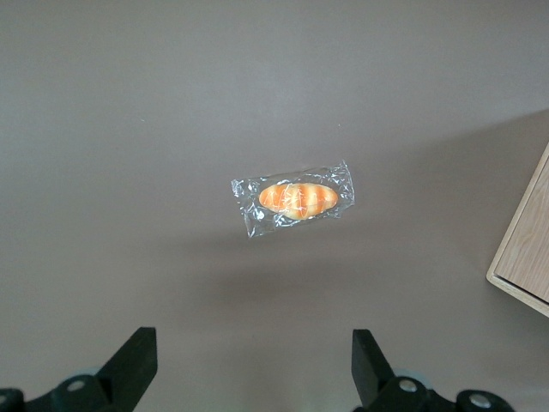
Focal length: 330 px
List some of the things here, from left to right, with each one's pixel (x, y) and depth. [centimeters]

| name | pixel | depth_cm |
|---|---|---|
| plastic wrapped bread | [268, 204] | 57.0 |
| light wooden box | [520, 266] | 54.3 |

